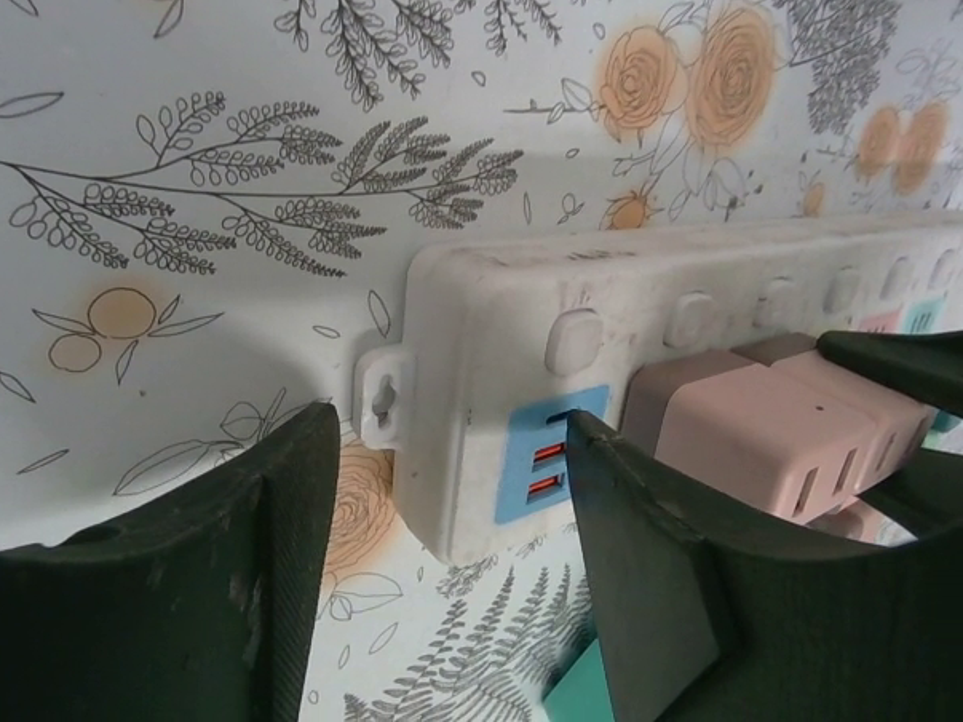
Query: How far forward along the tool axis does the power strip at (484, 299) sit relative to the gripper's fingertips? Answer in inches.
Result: 0.3 inches
